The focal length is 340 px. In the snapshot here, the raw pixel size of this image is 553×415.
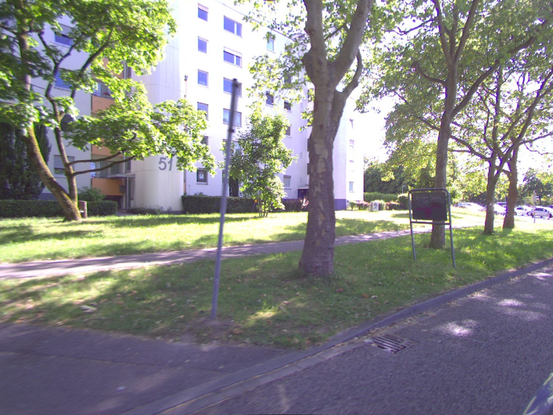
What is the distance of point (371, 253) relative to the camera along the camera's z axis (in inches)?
360

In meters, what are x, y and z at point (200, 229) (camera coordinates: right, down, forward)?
(-2.89, 0.82, 13.19)

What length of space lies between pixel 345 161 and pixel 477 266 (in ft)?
103

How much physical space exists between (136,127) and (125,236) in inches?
145

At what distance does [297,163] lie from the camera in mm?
38562

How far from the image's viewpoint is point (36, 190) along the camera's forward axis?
18.8m

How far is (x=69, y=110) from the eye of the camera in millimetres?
10199

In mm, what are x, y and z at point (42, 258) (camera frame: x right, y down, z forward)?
(-5124, 1076, 7696)

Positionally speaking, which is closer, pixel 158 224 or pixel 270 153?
pixel 158 224

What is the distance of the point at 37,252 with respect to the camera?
7.94 m

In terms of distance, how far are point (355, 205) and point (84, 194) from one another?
27.6m

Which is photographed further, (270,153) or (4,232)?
(270,153)

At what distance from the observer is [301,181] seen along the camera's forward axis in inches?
1536

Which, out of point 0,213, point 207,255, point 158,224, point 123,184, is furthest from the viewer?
point 123,184

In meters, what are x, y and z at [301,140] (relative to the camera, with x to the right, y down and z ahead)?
(2.91, -7.30, 39.01)

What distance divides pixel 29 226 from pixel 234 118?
10985 mm

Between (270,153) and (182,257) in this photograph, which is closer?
(182,257)

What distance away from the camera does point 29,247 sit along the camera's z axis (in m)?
8.41

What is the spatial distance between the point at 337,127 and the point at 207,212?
1550 cm

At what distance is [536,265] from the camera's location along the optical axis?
828 centimetres

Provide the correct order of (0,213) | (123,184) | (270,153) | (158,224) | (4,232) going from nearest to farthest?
1. (4,232)
2. (158,224)
3. (0,213)
4. (270,153)
5. (123,184)

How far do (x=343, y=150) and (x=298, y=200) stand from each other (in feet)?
32.5

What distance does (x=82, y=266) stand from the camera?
6.92 m
